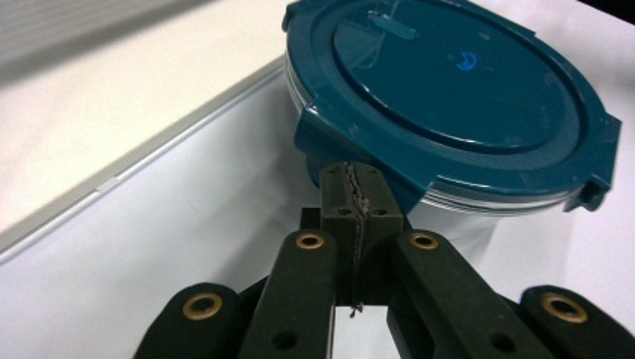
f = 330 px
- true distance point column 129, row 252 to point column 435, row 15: 18.8cm
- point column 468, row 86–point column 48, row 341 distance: 18.6cm
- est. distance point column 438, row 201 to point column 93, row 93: 17.6cm
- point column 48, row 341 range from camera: 11.4cm
